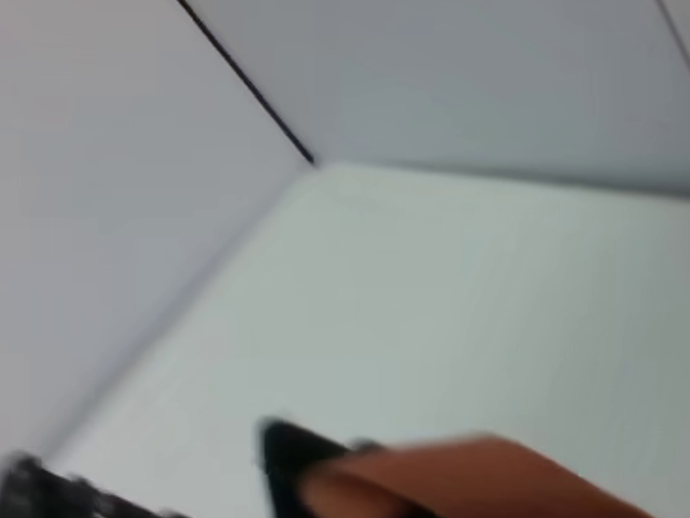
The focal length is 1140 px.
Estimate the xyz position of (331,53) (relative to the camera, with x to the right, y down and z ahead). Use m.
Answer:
(-0.008, -0.137, 0.776)

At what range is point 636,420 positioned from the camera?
0.525 m

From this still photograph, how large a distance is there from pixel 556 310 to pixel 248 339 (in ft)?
0.831

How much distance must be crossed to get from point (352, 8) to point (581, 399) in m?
0.293

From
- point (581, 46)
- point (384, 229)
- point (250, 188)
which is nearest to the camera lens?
point (581, 46)

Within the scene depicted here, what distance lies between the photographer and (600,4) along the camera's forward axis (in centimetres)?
55.1

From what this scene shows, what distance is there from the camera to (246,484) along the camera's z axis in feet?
2.215

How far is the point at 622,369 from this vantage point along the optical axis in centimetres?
55.3

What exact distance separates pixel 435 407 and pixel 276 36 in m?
0.316

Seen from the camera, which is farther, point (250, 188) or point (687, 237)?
point (250, 188)

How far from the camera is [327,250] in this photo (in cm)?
81.4

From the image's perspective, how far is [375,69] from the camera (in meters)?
0.753

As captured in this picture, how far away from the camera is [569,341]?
592 millimetres

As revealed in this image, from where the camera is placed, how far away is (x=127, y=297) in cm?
87.7

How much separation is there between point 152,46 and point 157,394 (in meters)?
0.257

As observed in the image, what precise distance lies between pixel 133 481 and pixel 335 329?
0.536 feet

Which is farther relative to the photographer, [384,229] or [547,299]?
[384,229]

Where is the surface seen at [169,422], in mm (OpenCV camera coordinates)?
(-117, 109, 774)

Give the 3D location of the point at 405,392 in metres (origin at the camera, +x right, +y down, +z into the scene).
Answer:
(0.034, 0.076, 0.645)

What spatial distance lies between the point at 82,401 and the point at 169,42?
273 millimetres

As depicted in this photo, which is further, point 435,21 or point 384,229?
point 384,229

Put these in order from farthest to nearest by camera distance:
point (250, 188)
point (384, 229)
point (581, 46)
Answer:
point (250, 188)
point (384, 229)
point (581, 46)

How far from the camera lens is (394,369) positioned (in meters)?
0.666
